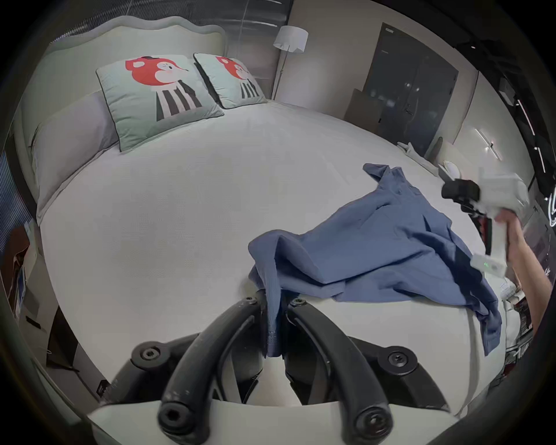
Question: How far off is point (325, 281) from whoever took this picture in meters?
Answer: Around 0.151 m

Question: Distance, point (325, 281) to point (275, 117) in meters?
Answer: Around 0.700 m

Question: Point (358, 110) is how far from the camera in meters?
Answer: Around 1.367 m

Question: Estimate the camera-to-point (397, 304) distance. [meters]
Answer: Around 0.153 m

